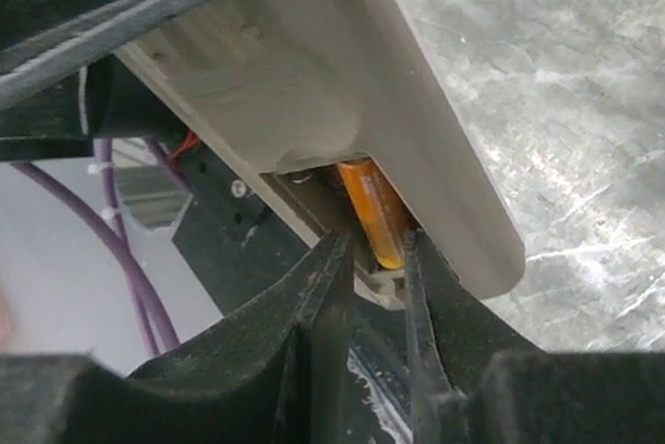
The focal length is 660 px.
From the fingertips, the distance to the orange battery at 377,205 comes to 1.4 cm.
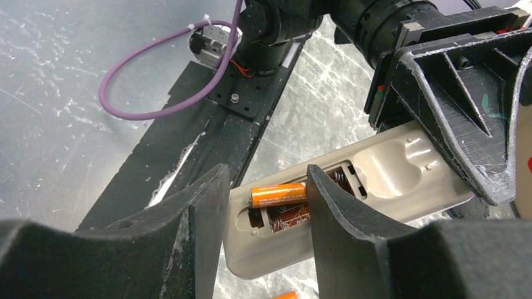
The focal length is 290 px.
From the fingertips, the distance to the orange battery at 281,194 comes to 1.4 cm.
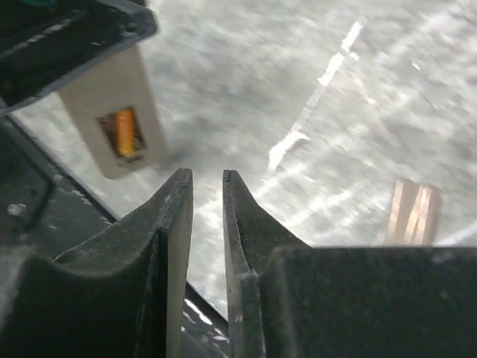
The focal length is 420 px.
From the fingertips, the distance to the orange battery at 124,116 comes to 10.9 cm.
